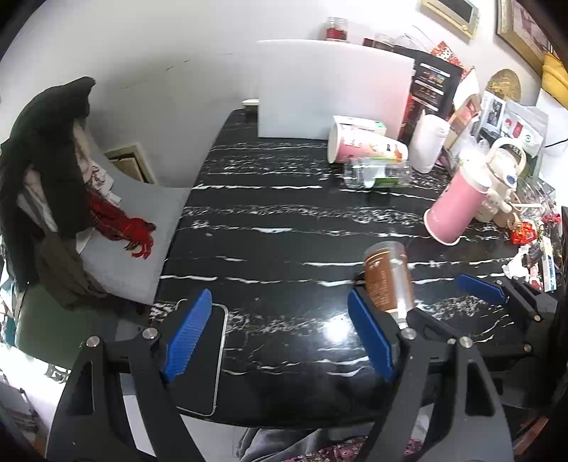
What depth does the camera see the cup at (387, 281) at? It's 22.2 centimeters away.
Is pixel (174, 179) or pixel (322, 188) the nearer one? Should be pixel (322, 188).
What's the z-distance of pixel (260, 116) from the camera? 47.8 centimeters from the camera.
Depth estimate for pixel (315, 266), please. Close to 30.1 centimeters.
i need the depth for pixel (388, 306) It's roughly 20.4 centimeters from the lens.
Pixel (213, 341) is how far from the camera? Depth: 23.1 centimeters.
